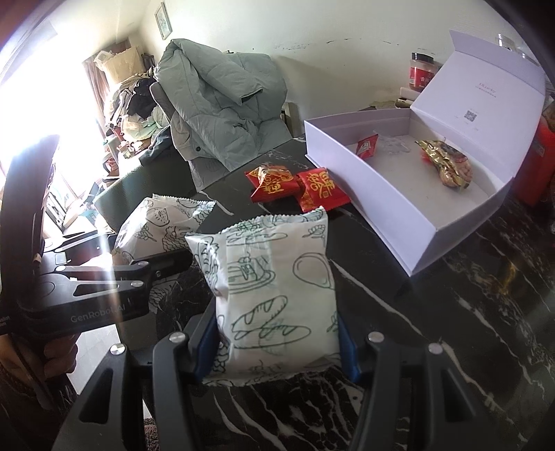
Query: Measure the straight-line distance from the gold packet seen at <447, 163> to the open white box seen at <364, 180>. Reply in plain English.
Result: Around 5.5 inches, point to point.
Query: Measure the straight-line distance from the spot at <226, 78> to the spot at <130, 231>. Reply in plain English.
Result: Around 27.8 inches, point to point.
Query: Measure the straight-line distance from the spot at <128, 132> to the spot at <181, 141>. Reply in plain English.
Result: Around 56.1 inches, point to point.
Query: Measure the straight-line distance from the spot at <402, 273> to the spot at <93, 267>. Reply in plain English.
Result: Around 9.2 inches, point to point.
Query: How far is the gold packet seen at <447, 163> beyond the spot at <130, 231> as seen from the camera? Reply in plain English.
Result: Close to 1.9 inches.
